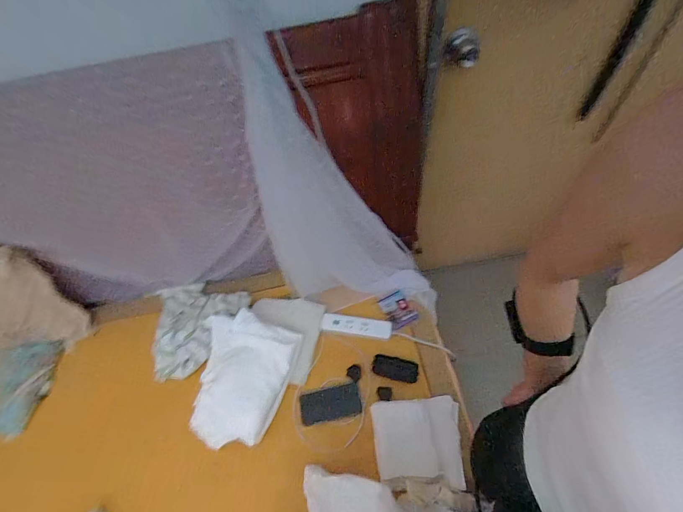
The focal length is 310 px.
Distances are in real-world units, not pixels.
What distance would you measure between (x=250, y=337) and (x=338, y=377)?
24.2 cm

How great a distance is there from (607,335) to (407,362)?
0.612 metres

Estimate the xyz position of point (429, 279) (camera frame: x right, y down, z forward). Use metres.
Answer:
(0.246, 0.065, 0.874)

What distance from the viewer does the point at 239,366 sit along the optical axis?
2.480 ft

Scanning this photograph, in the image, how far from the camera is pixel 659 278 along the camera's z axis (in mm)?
159

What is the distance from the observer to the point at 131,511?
685 millimetres

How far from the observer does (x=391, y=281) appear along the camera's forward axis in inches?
33.43

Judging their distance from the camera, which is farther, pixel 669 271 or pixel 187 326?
pixel 187 326

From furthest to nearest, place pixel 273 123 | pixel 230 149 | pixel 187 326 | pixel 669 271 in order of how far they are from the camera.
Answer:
pixel 187 326 → pixel 230 149 → pixel 273 123 → pixel 669 271

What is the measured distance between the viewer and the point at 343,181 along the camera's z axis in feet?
1.844

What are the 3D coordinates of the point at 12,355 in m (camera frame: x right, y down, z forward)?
(-0.892, 0.270, 0.847)

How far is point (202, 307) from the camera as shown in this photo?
87.4cm

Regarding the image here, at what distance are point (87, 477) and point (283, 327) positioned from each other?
566 mm

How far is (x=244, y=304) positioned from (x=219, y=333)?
0.381 feet

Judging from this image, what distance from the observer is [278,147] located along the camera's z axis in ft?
1.476

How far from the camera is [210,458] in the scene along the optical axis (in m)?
0.764

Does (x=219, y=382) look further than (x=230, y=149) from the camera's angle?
Yes

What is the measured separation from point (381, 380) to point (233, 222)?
19.79 inches

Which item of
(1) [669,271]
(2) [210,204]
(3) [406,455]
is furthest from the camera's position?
(3) [406,455]

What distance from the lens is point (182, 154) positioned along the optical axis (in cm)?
45.8

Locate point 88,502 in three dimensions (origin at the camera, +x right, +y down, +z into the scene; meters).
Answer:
(-0.573, 0.557, 0.705)

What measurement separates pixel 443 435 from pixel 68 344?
103.1 cm

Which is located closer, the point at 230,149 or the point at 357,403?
the point at 230,149
